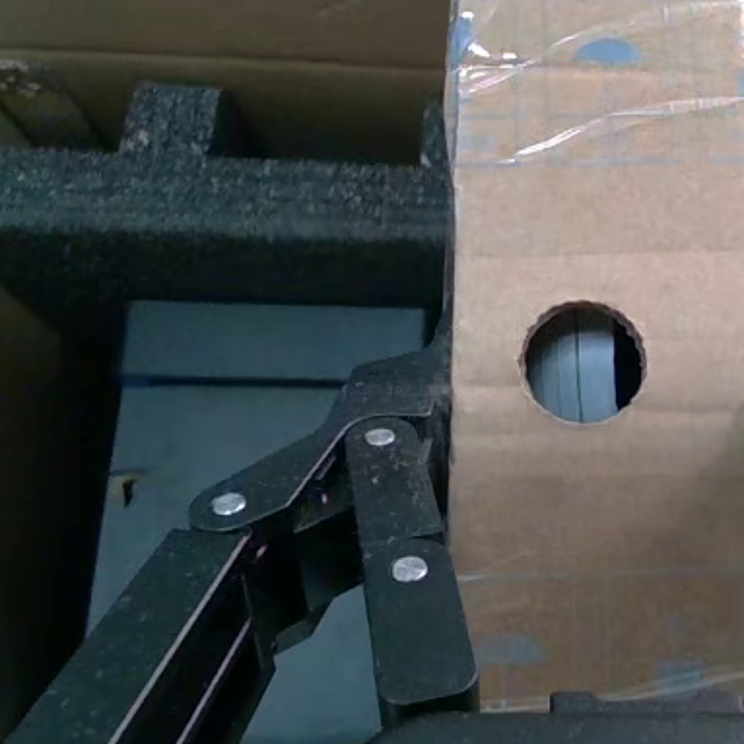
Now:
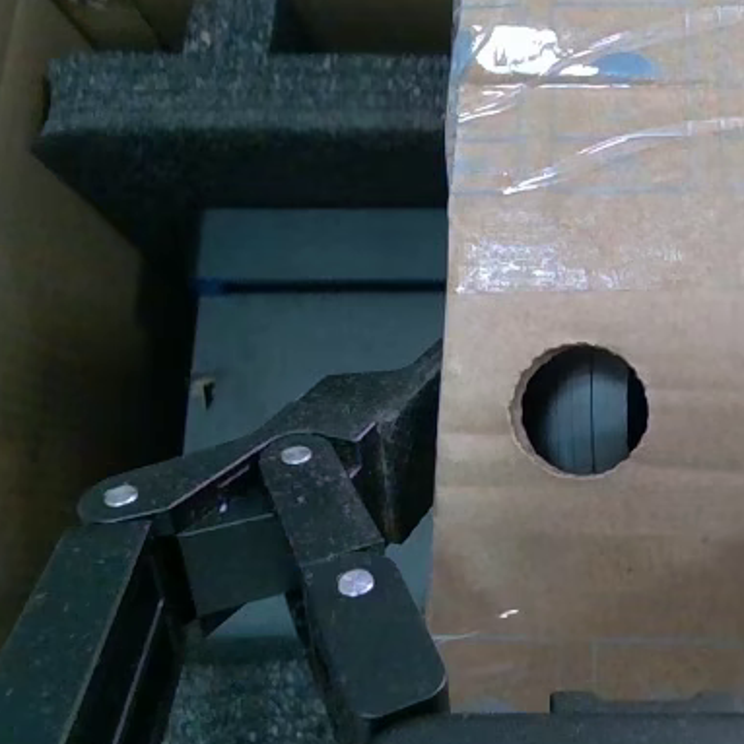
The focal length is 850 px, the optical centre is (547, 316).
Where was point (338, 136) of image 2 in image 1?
[275, 242]
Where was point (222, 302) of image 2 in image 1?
[147, 396]
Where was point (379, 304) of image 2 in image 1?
[311, 399]
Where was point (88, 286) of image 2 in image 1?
[4, 379]
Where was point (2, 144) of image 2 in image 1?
out of view
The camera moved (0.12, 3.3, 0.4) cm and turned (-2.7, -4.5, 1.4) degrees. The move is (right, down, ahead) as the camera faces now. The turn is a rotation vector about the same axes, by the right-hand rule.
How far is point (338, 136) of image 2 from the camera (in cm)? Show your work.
Match in image 1: (275, 242)
Lens distortion: small
Without the rotation = (275, 242) rotated by (2.7, 4.5, -1.4) degrees = (344, 209)
Shift in y = 209 − 136 = 73 px
Pixels from centre = 209 − 316 = -107 px
Depth = (focal length × move down − pixels from centre × move ahead) ÷ shift = (850 × 3.3 − (-107) × 0.4) ÷ 73 = (2805 − (-42.8)) ÷ 73 = 2847.8 ÷ 73 = 39.0 cm
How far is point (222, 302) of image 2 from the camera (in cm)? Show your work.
Match in image 1: (147, 396)
Lens distortion: small
Without the rotation = (147, 396) rotated by (2.7, 4.5, -1.4) degrees = (229, 362)
Shift in y = 362 − 302 = 60 px
Pixels from centre = 362 − 316 = 46 px
Depth = (focal length × move down − pixels from centre × move ahead) ÷ shift = (850 × 3.3 − 46 × 0.4) ÷ 60 = (2805 − 18.4) ÷ 60 = 2786.6 ÷ 60 = 46.4 cm
